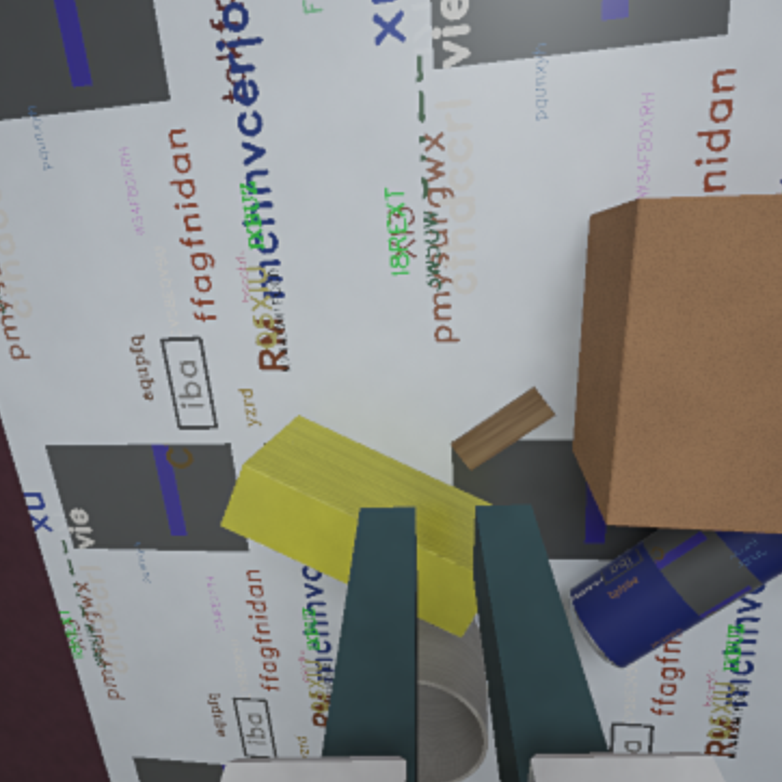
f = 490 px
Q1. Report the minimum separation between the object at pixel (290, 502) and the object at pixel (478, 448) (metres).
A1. 0.02

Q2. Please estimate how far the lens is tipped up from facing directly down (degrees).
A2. 19

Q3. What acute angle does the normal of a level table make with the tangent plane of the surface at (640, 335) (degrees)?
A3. 90

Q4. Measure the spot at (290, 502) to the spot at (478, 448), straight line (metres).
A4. 0.13

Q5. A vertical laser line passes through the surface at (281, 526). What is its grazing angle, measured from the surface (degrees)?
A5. 90

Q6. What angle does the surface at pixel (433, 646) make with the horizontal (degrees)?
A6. 88

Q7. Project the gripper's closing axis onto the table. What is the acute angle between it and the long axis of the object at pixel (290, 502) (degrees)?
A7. 25

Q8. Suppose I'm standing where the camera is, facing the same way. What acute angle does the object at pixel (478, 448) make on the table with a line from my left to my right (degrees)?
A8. 39

